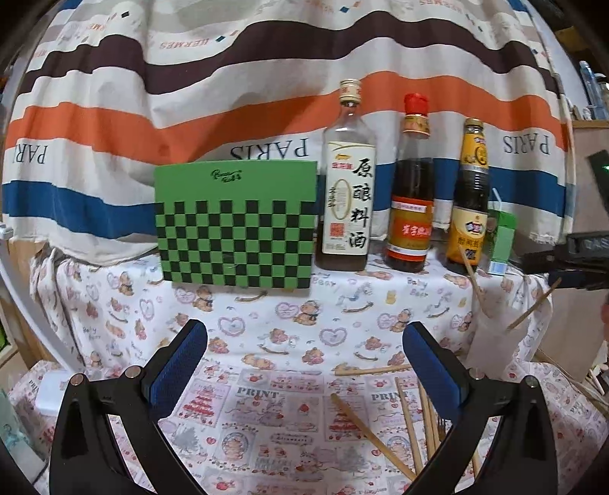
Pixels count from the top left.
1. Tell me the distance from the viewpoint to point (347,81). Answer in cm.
24.6 centimeters, roughly.
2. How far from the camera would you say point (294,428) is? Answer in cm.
The camera is 20.5 centimeters from point (294,428).
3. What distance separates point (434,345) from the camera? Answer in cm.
Looks like 8.0 centimeters.
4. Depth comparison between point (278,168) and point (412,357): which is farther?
Point (278,168) is farther.
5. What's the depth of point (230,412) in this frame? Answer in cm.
Estimated at 21.8 centimeters.
